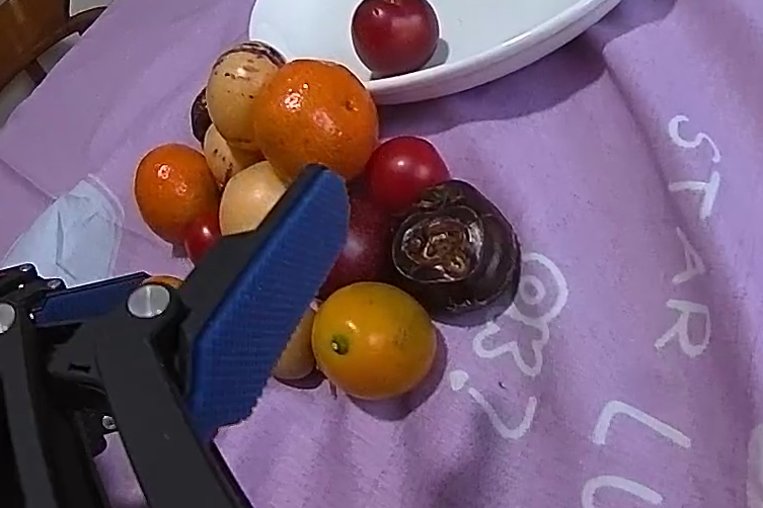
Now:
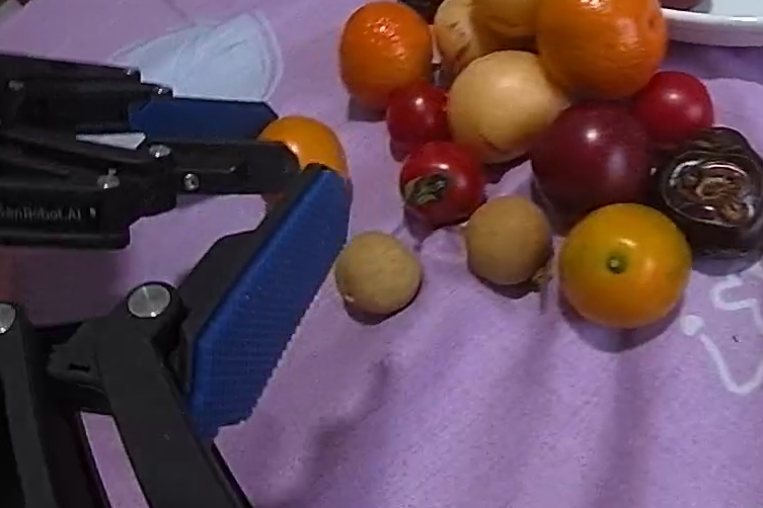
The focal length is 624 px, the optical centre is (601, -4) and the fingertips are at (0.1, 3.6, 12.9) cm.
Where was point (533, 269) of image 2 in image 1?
[312, 360]
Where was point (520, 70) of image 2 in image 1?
[262, 180]
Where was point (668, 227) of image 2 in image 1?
[392, 296]
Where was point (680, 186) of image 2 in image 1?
[408, 252]
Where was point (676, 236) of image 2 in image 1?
[402, 303]
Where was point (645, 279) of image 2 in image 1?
[374, 352]
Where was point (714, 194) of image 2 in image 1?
[438, 252]
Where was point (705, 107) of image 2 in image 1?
[433, 164]
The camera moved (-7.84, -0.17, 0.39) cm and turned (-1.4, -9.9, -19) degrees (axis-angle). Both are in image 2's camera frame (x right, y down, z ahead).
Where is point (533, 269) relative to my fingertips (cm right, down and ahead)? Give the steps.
In image 1: (312, 360)
Lens distortion: too large to triangulate
Depth by eye ≈ 18.1 cm
Right of the camera ≈ -2.1 cm
Down from the camera ≈ 8.5 cm
From the fingertips = (right, down, depth) - fingertips = (-2.1, 8.5, 18.1) - (0.1, 3.6, 12.9) = (-2.2, 4.9, 5.2) cm
Between the fingers? no
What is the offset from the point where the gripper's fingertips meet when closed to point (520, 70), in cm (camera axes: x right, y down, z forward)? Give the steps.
In image 1: (262, 180)
Lens distortion: too large to triangulate
Depth by eye ≈ 22.0 cm
Right of the camera = (x - centre x) × depth / focal length = (520 - 601) × 22.0 / 624 = -2.9 cm
Down from the camera = (y - centre y) × depth / focal length = (70 - (-4)) × 22.0 / 624 = 2.6 cm
From the fingertips = (right, down, depth) - fingertips = (-2.9, 2.6, 22.0) - (0.1, 3.6, 12.9) = (-3.0, -1.0, 9.1) cm
Between the fingers? no
